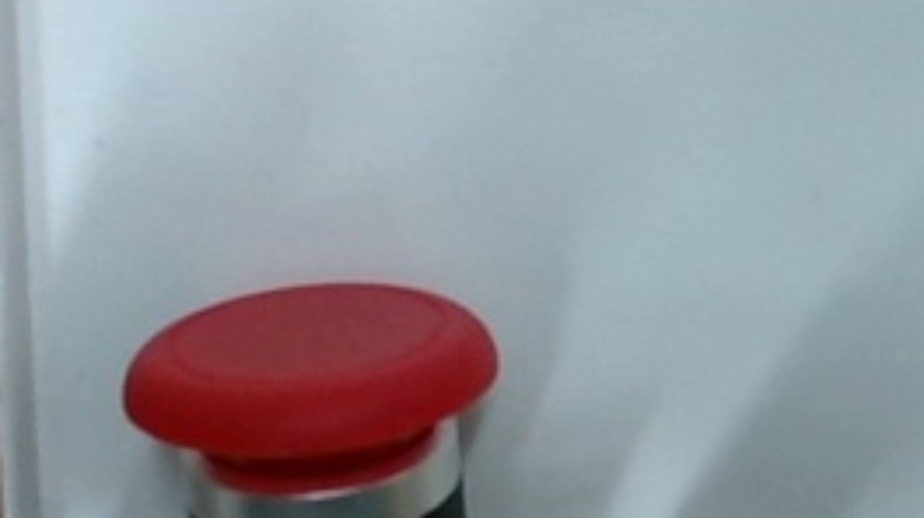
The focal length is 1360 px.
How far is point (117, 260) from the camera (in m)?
0.206
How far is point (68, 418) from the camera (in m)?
0.213
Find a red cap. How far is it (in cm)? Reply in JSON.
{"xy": [302, 386], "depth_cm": 16.7}
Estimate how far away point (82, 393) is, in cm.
21.2
